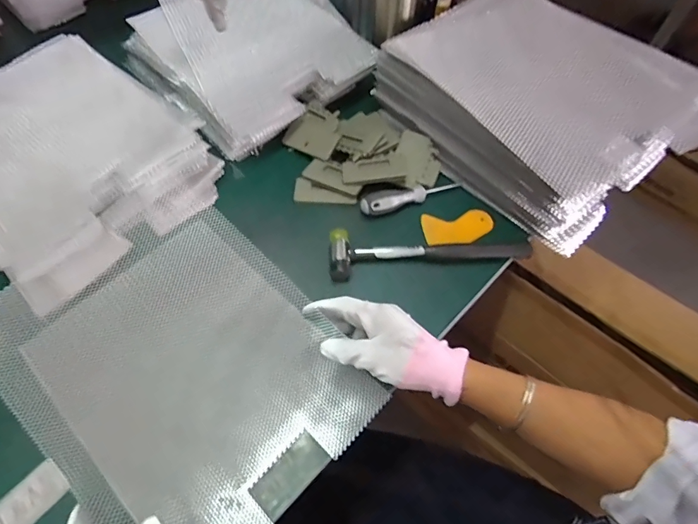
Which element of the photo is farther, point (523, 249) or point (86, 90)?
point (86, 90)

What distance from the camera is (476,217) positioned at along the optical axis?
0.566 meters

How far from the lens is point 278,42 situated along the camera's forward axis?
62.6 cm

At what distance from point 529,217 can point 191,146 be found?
43.1cm

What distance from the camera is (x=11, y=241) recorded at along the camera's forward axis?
0.462 m

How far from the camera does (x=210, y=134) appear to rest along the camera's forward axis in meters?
0.621

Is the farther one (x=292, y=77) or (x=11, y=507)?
(x=292, y=77)

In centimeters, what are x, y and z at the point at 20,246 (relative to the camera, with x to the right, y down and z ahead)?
(-36.8, -1.8, 46.4)

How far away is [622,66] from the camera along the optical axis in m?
0.590

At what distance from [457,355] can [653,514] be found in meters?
0.178

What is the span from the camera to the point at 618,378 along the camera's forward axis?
569mm

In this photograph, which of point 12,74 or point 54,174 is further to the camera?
point 12,74

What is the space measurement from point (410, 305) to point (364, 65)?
1.157 ft

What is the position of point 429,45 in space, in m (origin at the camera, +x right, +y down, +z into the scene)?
(0.107, -0.288, 0.571)

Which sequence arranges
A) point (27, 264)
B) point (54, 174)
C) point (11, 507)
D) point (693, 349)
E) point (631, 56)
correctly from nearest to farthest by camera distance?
point (11, 507) < point (27, 264) < point (54, 174) < point (631, 56) < point (693, 349)

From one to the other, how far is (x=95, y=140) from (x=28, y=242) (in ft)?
0.524

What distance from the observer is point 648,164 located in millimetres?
551

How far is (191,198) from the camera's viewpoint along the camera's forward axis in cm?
55.3

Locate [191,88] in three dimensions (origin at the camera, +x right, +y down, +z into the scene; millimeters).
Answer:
(-223, -246, 595)

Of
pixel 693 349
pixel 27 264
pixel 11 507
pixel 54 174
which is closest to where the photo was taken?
pixel 11 507

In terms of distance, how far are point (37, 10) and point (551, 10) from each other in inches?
34.18

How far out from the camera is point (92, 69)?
24.28 inches

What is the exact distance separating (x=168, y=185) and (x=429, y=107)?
0.354 metres
